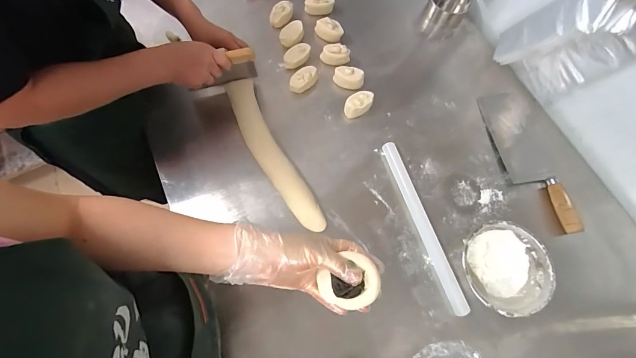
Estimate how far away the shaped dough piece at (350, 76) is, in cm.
74.2
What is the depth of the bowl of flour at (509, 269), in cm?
58.9
